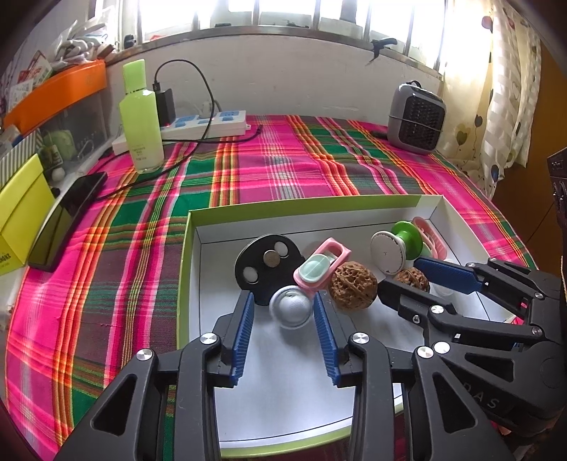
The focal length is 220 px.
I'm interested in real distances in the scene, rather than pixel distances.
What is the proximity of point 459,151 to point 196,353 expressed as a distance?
2.626 feet

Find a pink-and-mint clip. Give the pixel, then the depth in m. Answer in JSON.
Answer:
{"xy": [319, 266], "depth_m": 0.132}

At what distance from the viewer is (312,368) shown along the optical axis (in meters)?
0.110

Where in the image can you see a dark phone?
(67,220)

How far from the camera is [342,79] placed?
0.425 metres

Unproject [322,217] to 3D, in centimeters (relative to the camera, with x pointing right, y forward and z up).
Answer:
(3.1, 17.1, 1.9)

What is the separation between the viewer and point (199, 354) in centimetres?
6.7

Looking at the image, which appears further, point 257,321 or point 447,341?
point 257,321

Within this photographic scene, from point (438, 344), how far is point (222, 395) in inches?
4.34

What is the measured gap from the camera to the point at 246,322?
9.5 centimetres

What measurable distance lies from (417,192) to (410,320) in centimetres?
21.1

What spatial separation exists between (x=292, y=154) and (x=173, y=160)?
0.168 metres

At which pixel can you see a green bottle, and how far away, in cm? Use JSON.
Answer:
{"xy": [139, 116], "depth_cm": 18.8}

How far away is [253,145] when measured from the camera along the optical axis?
0.289 m

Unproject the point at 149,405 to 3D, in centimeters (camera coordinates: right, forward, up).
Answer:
(-4.2, 4.4, -5.1)

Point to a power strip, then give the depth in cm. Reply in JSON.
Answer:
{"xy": [202, 123], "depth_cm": 30.2}

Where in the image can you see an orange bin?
(56, 92)

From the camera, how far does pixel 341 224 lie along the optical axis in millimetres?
181

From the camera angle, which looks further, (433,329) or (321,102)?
(321,102)

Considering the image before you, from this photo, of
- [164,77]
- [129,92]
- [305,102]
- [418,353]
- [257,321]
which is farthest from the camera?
[305,102]

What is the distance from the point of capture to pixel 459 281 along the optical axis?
0.115 meters

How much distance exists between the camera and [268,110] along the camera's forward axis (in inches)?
18.25

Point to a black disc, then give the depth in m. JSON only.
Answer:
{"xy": [265, 270], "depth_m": 0.129}
